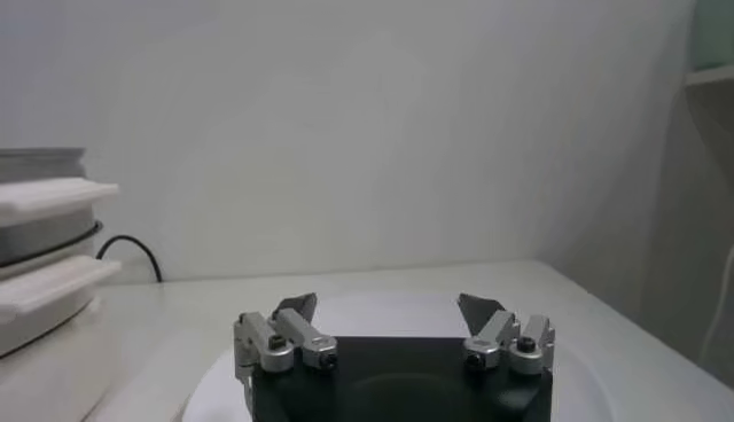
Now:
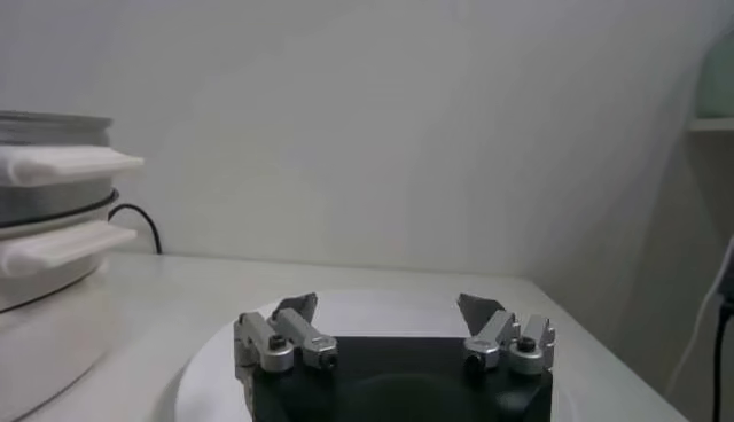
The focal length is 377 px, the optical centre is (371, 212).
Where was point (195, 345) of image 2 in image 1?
[200, 373]
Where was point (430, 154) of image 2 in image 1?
[422, 145]
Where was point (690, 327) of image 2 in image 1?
[716, 289]
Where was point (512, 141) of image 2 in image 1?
[505, 121]
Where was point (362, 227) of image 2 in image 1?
[363, 229]
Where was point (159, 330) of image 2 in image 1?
[163, 362]
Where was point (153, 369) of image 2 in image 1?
[157, 405]
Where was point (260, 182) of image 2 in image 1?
[253, 196]
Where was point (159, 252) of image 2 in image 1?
[159, 281]
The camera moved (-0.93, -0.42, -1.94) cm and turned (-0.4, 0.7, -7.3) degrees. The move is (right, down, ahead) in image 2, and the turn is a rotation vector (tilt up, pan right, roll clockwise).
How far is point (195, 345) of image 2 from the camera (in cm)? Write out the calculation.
In image 1: (200, 373)
Lens distortion: small
Corrected for the turn = (200, 373) rotated by (0.4, -0.7, 7.3) degrees = (176, 347)
Disparity in x = 176 - 195 = -19 px
Pixels from centre = 176 - 371 = -195 px
Depth = (focal length * move right - pixels from centre * move ahead) / disparity = (377 * (-0.93) - (-195) * (-1.94)) / (-19) = (-350.61 - 378.3) / (-19) = -728.91 / (-19) = 38.4 cm
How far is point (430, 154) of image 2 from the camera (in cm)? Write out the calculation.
In image 1: (422, 145)
Lens distortion: small
Corrected for the turn = (422, 145) rotated by (0.4, -0.7, 7.3) degrees = (426, 149)
Disparity in y = 149 - 154 = -5 px, too small to triangulate
Estimated depth ~ 60.3 cm
